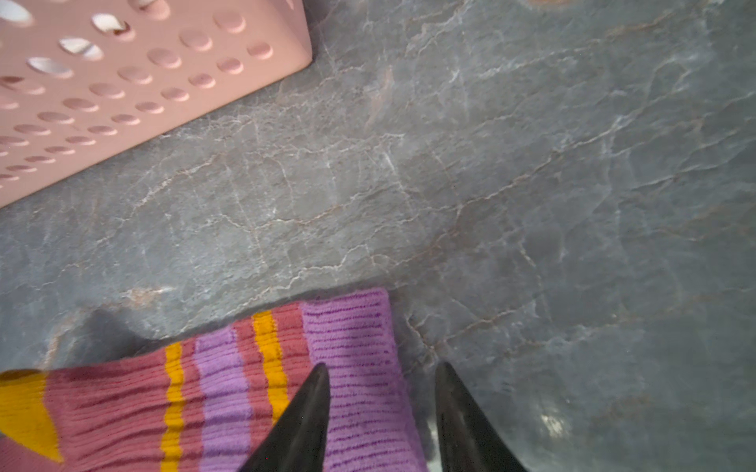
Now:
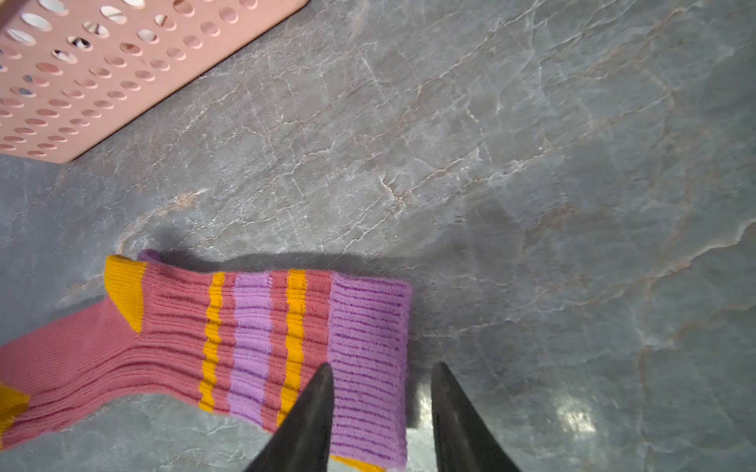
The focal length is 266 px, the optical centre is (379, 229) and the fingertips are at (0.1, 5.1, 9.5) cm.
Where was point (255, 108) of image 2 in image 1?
[238, 193]
